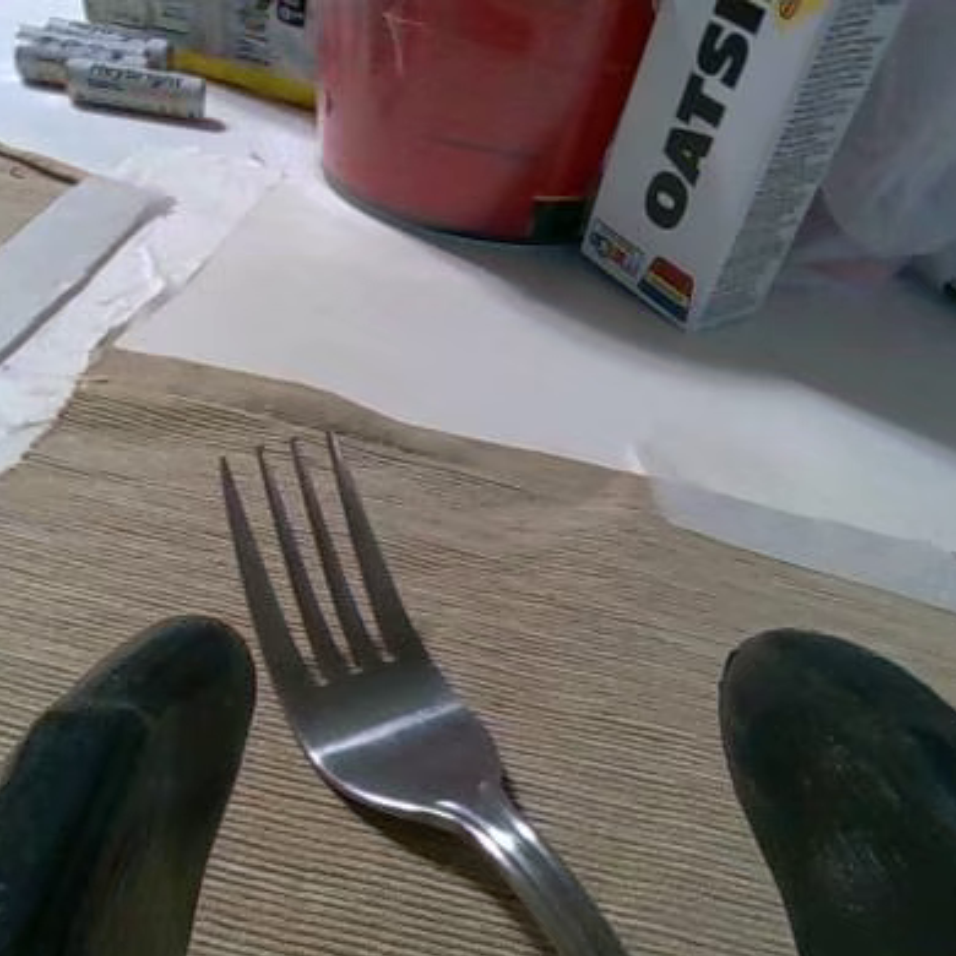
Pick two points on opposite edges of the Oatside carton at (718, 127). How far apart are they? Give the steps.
True size ≈ 5.4 cm
Edges: (633, 86), (823, 177)
Size in the image = √((823 - 633)² + (177 - 86)²) = 211 px
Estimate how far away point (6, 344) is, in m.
0.209
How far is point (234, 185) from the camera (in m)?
0.296
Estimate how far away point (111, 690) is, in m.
0.083
